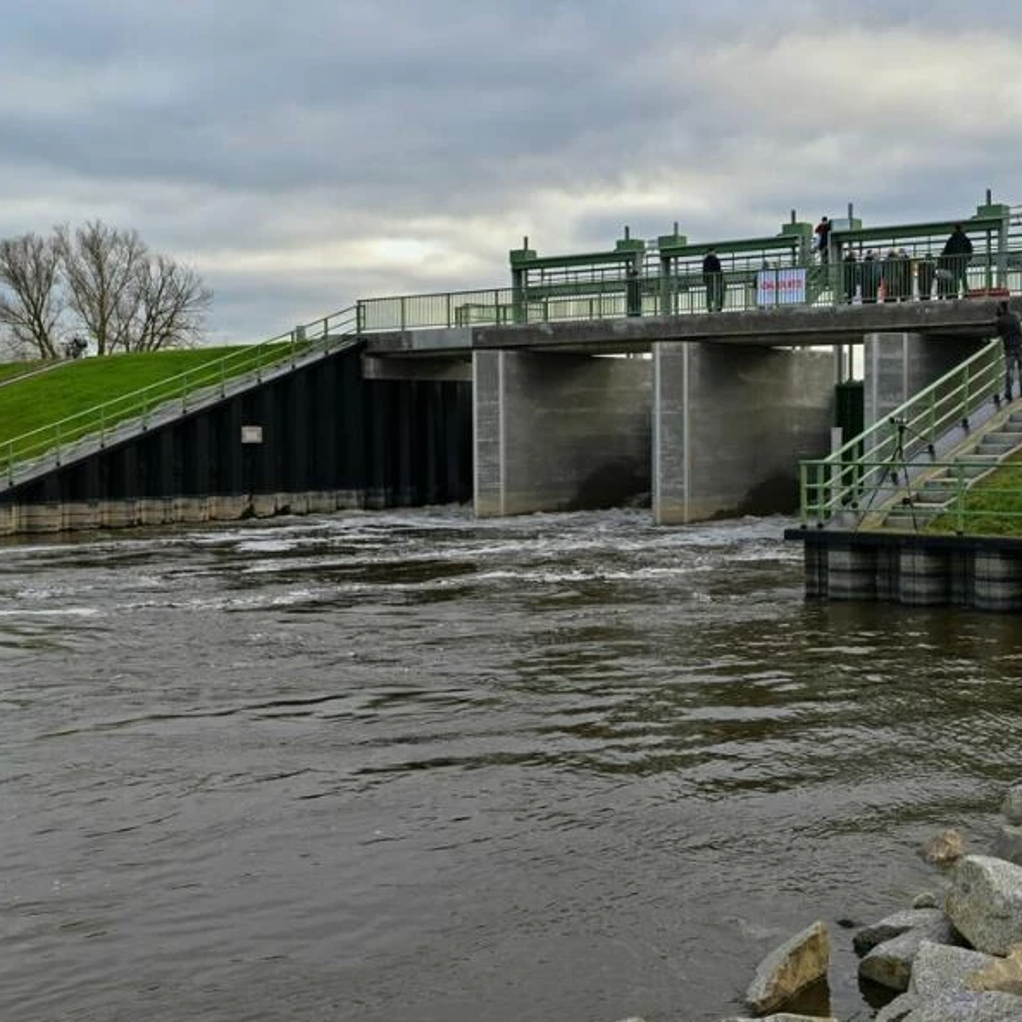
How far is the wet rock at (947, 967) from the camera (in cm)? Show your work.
Endpoints: (913, 960), (997, 959)
True size ≈ 35.3 cm
Size in the image = √((997 − 913)² + (960 − 959)²) = 84 px
Focal length ≈ 1570 px
Distance from the camera = focal length × true size ÷ size in the image = 1570 × 35.3 ÷ 84 = 659.8 cm
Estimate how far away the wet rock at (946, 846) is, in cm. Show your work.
Endpoints: (927, 862), (960, 834)
True size ≈ 26.5 cm
Size in the image = √((960 − 927)² + (862 − 834)²) = 43 px
Distance from the camera = focal length × true size ÷ size in the image = 1570 × 26.5 ÷ 43 = 967.6 cm
